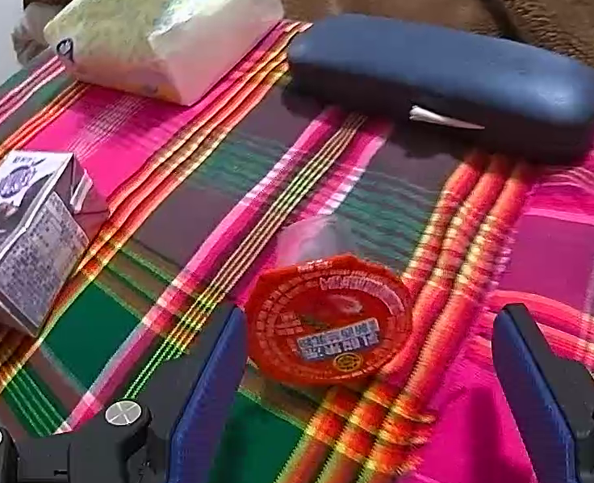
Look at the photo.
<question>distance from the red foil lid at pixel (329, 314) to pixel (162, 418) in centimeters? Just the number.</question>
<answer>5.7</answer>
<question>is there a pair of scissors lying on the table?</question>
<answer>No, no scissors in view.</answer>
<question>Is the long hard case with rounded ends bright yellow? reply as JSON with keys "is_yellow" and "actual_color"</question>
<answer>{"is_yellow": false, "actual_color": "dark blue"}</answer>
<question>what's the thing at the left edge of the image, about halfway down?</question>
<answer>It's a small carton with printed text on its side.</answer>
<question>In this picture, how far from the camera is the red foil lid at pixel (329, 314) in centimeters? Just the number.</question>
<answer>12.7</answer>
